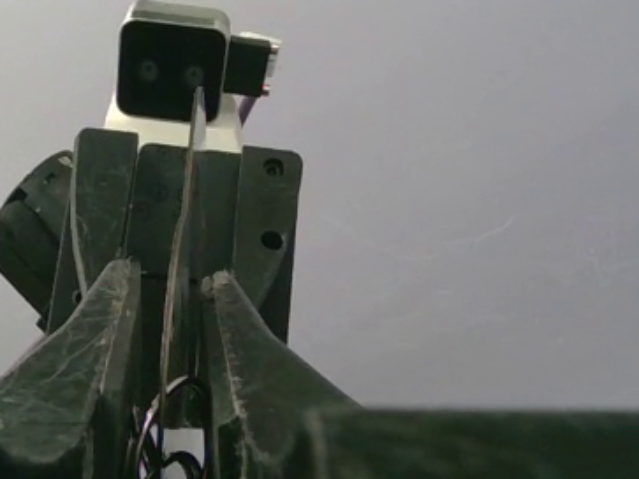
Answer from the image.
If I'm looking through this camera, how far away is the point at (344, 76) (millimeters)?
776
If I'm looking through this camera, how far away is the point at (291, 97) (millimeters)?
770
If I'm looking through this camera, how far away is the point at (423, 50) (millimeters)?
785
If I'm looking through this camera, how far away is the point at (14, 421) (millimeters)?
74
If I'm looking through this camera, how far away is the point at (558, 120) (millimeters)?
817
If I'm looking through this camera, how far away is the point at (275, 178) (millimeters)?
269
